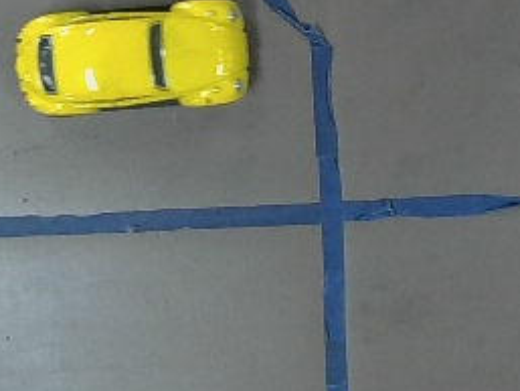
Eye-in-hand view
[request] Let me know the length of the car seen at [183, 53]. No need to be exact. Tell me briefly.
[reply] The estimate for the length of the car seen at [183, 53] is 11 centimetres.
